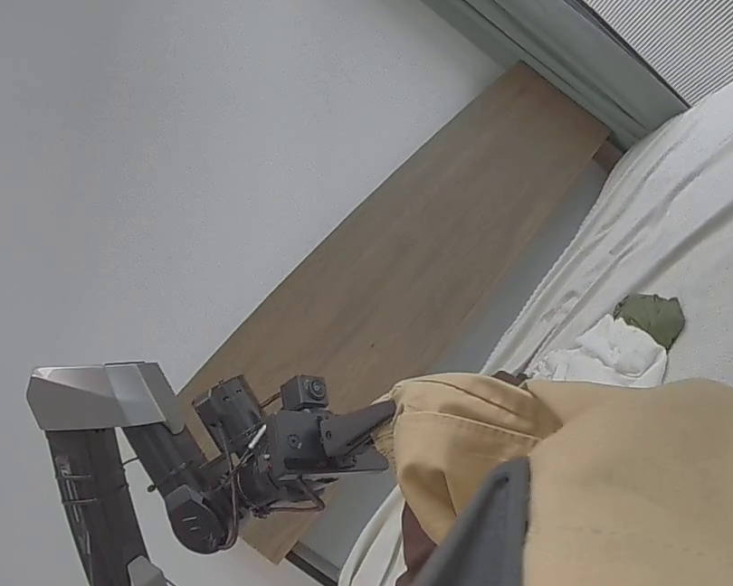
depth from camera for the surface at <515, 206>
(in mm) That's 1216 mm.
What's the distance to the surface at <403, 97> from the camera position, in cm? Looks like 134 cm.
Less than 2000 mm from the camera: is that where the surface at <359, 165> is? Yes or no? yes
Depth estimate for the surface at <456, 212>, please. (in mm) The camera is 1201 mm from the surface at <456, 212>.
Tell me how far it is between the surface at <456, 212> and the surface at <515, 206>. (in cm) 17 cm
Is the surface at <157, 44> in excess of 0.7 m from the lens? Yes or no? yes
